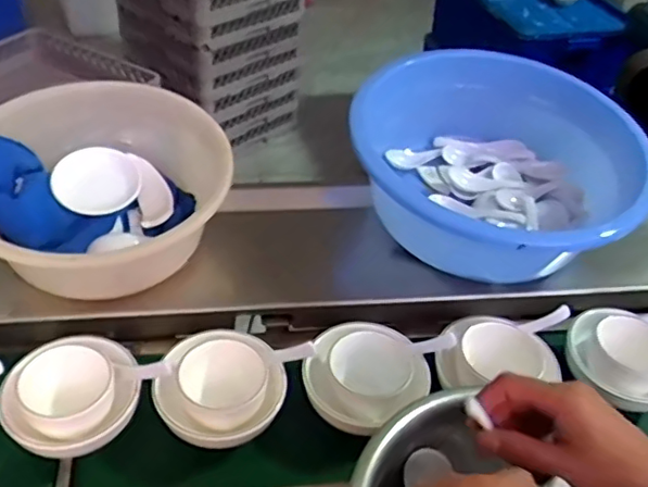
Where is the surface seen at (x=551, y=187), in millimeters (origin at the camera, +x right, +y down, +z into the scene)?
(275, -67, 784)

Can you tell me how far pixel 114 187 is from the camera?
2.271 feet

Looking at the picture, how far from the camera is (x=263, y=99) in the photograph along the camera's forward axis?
2.223m

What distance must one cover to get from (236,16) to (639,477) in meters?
1.841

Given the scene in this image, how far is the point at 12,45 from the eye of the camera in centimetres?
176.9

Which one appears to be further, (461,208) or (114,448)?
(461,208)

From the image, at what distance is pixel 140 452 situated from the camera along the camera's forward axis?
0.554 metres

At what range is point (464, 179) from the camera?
77.9 centimetres

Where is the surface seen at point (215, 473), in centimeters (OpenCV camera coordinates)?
(-9.3, 19.7, 55.1)

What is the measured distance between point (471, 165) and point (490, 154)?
0.032 metres

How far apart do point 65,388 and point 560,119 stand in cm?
62.8

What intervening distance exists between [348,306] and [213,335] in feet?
0.540

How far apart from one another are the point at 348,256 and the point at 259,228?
112 mm

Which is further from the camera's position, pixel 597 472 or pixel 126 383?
pixel 126 383

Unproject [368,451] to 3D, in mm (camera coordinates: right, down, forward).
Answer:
(30, 142, 439)

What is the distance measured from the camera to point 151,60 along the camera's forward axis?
2170mm

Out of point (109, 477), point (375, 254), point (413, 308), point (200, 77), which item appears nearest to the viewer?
point (109, 477)

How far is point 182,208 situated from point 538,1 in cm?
143.5

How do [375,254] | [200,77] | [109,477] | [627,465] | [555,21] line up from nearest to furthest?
[627,465] < [109,477] < [375,254] < [555,21] < [200,77]

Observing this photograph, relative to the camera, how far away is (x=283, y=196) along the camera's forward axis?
778 millimetres

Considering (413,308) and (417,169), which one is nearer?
(413,308)

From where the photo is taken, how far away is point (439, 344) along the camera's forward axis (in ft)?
1.954

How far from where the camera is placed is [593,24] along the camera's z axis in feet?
5.715
